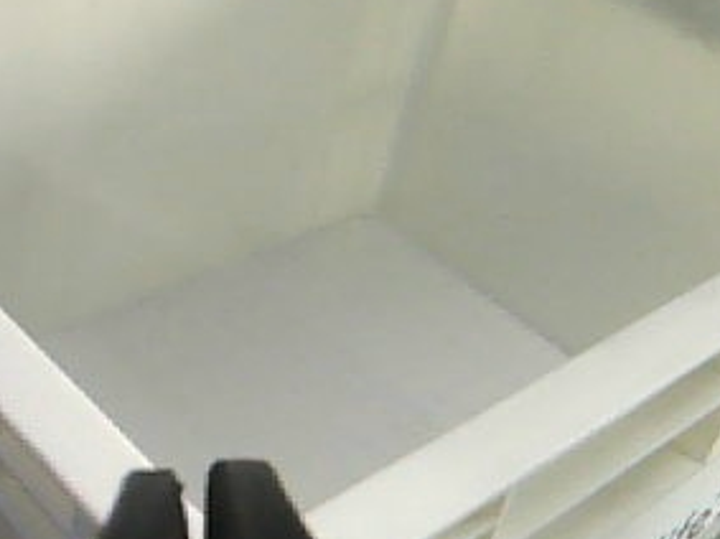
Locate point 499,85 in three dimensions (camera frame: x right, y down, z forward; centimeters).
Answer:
(6.4, -8.5, 58.9)

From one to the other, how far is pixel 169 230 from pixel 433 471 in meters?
0.359

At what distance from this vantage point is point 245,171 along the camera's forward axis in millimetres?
569

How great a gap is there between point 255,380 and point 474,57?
0.186 metres

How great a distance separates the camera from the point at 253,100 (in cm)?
54.7

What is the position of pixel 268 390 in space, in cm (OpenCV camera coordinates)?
(-3.9, 5.1, 52.9)

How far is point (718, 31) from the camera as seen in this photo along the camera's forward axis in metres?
0.508

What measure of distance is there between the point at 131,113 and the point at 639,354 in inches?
11.68

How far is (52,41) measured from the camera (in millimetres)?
447

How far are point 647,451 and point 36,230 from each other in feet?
0.975

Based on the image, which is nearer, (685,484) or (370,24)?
(685,484)

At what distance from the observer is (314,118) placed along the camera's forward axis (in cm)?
58.4

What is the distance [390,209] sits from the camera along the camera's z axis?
2.147 feet

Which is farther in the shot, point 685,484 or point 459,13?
point 459,13

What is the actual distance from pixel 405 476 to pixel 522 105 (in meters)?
0.397

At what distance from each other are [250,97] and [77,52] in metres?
0.104

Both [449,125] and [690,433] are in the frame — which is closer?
[690,433]

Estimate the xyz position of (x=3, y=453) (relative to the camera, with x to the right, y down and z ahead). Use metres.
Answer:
(-0.060, 0.031, 0.206)

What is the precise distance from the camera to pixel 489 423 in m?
0.222

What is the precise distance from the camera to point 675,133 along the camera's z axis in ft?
1.751

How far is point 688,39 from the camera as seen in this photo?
0.518 meters
